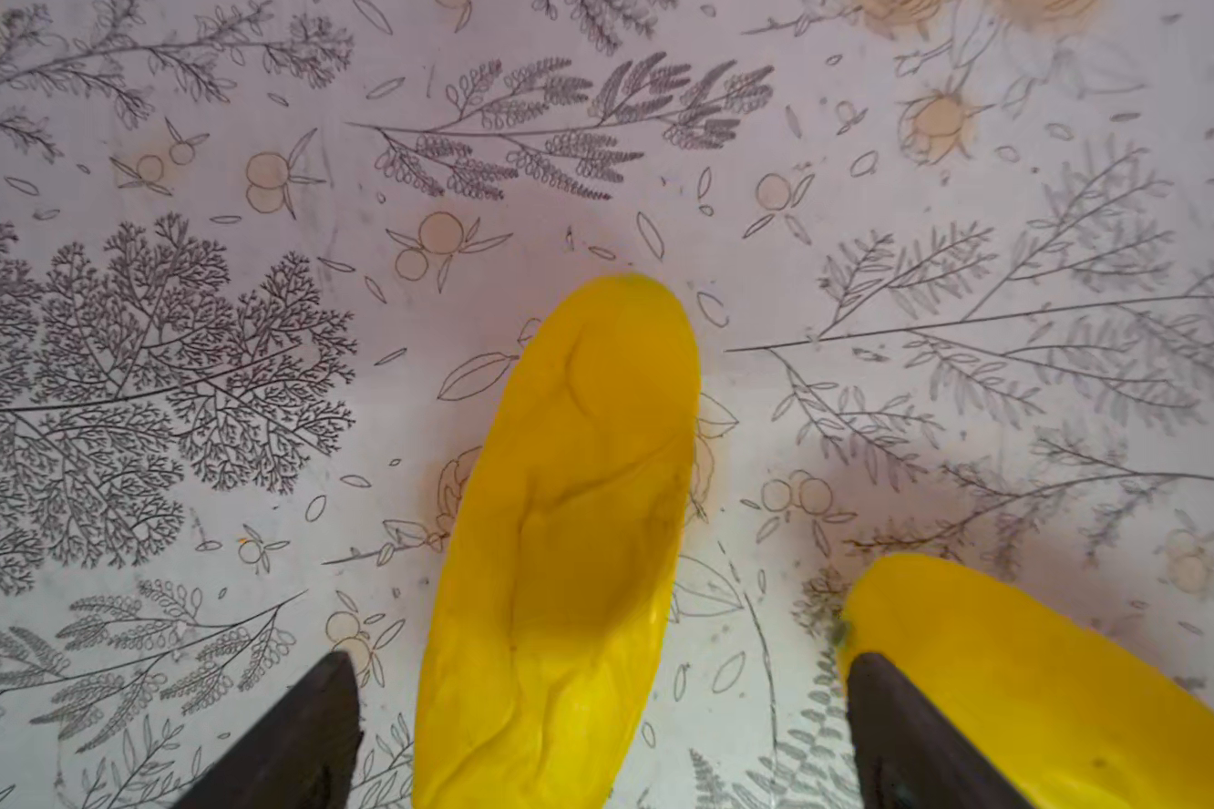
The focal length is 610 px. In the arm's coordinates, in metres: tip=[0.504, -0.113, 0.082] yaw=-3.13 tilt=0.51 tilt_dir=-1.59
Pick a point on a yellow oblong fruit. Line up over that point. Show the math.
Yellow oblong fruit: pixel (551, 611)
Spot straight below the gripper: (603, 614)
Gap right in the picture ≈ -0.010 m
Gap up in the picture ≈ 0.001 m
Picture right, in the arm's axes = (cos(yaw), sin(yaw)) = (cos(-3.13), sin(-3.13)) = (-1.000, -0.012)
Picture up, in the arm's axes = (-sin(yaw), cos(yaw)) = (0.012, -1.000)
Move = gap right × picture right + gap up × picture up = -0.010 × (-1.000, -0.012) + 0.001 × (0.012, -1.000) = (0.010, -0.001) m
Goal = tip + move = (0.504, -0.113) + (0.010, -0.001) = (0.514, -0.114) m
Length of the move = √(0.010² + (-0.001)²) = 0.010 m
Lined up already (within 0.02 m)? 0.010 < 0.02, so yes
